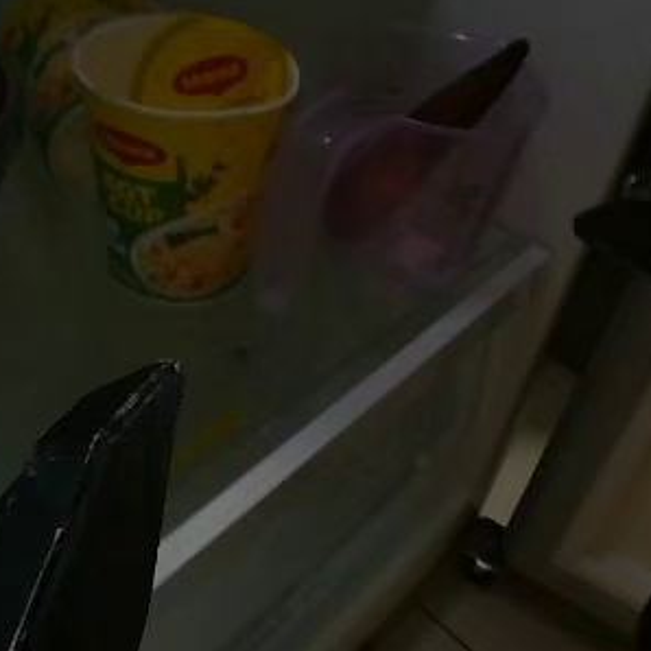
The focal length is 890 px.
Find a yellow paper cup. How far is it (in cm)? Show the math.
Position in the image: (180, 173)
Edge pixels: (87, 135), (260, 184)
Span in the image = √((260 − 87)² + (184 − 135)²) = 180 px
Real span ≈ 7.4 cm
Distance = focal length × real span / span in the image = 890 × 7.4 / 180 = 36.6 cm
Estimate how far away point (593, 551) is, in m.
0.625
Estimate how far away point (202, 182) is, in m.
0.370
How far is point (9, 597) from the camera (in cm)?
6.9
